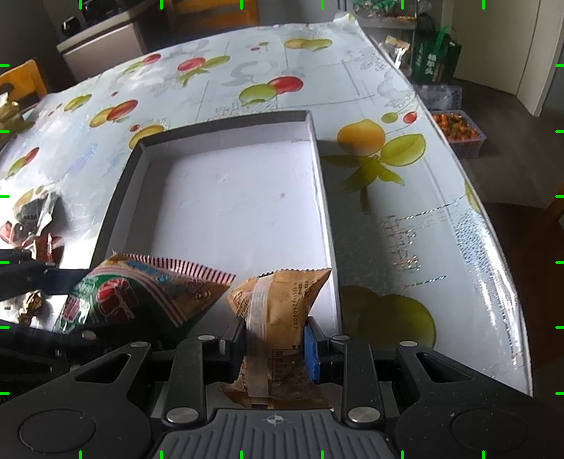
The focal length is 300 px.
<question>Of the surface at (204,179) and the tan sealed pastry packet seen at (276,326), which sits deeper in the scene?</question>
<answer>Looks like the surface at (204,179).</answer>
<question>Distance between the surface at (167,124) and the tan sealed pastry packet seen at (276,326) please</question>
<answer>About 35.9 cm.</answer>
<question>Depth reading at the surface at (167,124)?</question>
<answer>39.2 cm, roughly.</answer>
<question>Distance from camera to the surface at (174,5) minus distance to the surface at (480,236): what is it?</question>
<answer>The gap is 87.7 cm.</answer>
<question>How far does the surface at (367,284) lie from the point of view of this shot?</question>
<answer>I'd say 22.2 cm.</answer>
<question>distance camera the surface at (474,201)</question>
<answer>Maybe 20.9 cm.</answer>
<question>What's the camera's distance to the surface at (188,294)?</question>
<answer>17.8 cm or so.</answer>
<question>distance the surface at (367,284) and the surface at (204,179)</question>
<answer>My estimate is 19.0 cm.</answer>
